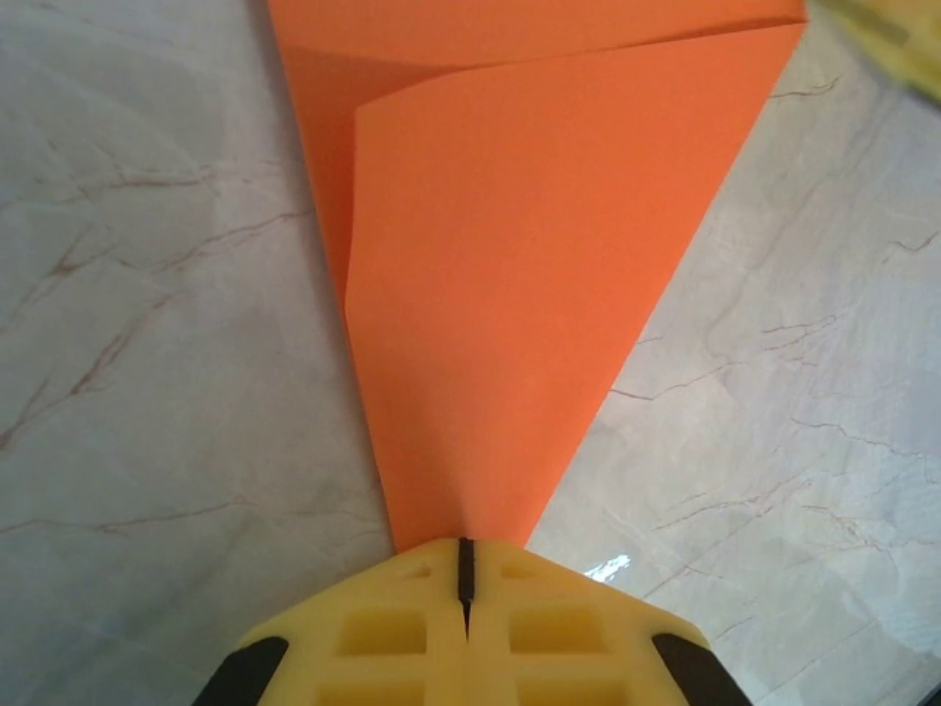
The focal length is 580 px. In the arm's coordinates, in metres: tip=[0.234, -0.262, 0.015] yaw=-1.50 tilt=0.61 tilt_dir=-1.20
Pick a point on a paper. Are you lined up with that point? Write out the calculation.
Paper: at (515, 265)
Spot straight below the gripper: (458, 565)
Error right in the picture ≈ 0.007 m
Error up in the picture ≈ 0.049 m
Picture right, in the arm's axes = (cos(yaw), sin(yaw)) = (cos(-1.50), sin(-1.50)) = (0.071, -0.997)
Picture up, in the arm's axes = (-sin(yaw), cos(yaw)) = (0.997, 0.071)
Move = error right · picture right + error up · picture up = 0.007 · (0.071, -0.997) + 0.049 · (0.997, 0.071) = (0.049, -0.004) m
Goal = tip + move = (0.234, -0.262) + (0.049, -0.004) = (0.283, -0.266) m
Distance to move = √(0.049² + (-0.004)²) = 0.049 m
Lined up (within 0.02 m)? 0.049 ≥ 0.02, so no
